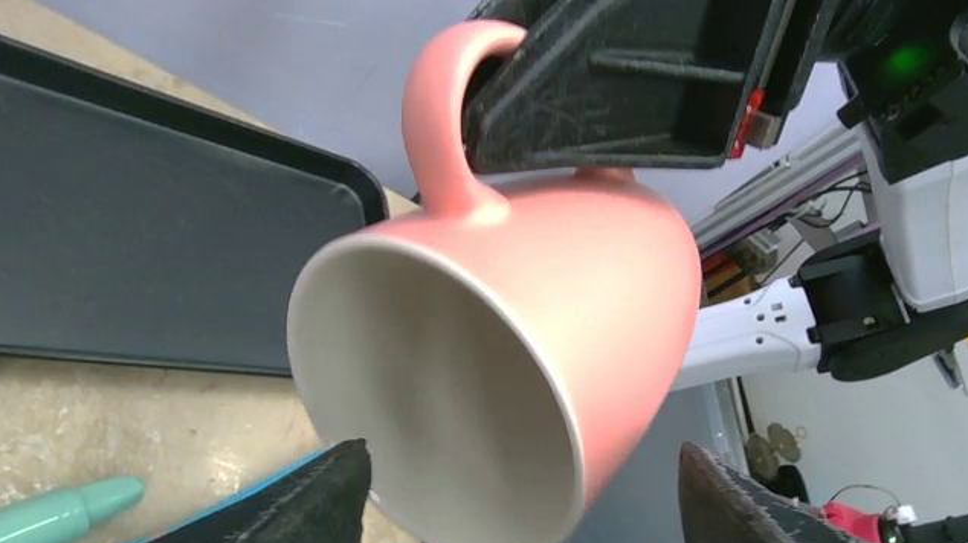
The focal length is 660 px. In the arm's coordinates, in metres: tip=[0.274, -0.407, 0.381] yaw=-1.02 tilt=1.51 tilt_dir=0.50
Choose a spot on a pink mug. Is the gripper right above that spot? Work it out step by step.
Pink mug: at (545, 368)
Spot straight below the gripper: (523, 454)
Offset right in the picture ≈ -0.023 m (measured in the arm's xy plane; from this camera angle, the point appears right of the landing spot)
Offset up in the picture ≈ -0.005 m (measured in the arm's xy plane; from this camera angle, the point appears above the landing spot)
Picture right, in the arm's axes = (cos(yaw), sin(yaw)) = (cos(-1.02), sin(-1.02)) = (0.523, -0.852)
Picture up, in the arm's axes = (-sin(yaw), cos(yaw)) = (0.852, 0.523)
Move = offset right × picture right + offset up × picture up = -0.023 × (0.523, -0.852) + (-0.005) × (0.852, 0.523) = (-0.016, 0.017) m
Goal = tip + move = (0.274, -0.407) + (-0.016, 0.017) = (0.258, -0.390) m
Distance to move = √((-0.016)² + 0.017²) = 0.023 m
Lined up (within 0.02 m)? 0.023 ≥ 0.02, so no
